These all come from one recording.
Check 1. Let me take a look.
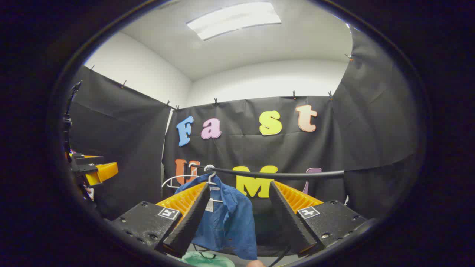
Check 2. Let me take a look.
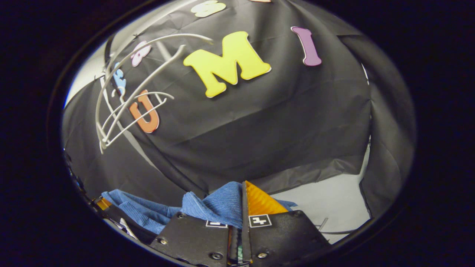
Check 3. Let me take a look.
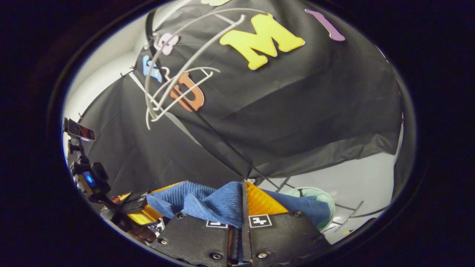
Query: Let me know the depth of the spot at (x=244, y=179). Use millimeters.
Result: I'd estimate 1242 millimeters.
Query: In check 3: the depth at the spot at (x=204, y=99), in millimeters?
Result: It's about 745 millimeters away.
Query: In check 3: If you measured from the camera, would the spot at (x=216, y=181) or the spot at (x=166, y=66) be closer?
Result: The spot at (x=166, y=66) sits closer.
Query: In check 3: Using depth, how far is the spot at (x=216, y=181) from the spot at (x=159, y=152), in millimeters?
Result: Somewhere around 610 millimeters.
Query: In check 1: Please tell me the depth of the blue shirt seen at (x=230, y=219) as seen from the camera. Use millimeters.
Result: Around 366 millimeters.
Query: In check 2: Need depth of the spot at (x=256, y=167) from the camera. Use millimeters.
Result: It's 798 millimeters away.
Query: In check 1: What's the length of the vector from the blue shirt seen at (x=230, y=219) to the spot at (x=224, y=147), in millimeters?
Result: Somewhere around 706 millimeters.
